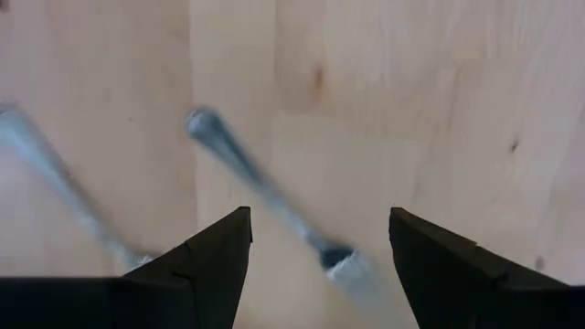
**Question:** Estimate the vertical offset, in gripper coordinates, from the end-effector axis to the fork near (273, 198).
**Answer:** 2.8 centimetres down

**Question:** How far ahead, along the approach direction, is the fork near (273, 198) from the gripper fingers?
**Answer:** about 6.9 centimetres

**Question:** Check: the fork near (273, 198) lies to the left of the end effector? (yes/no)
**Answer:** yes

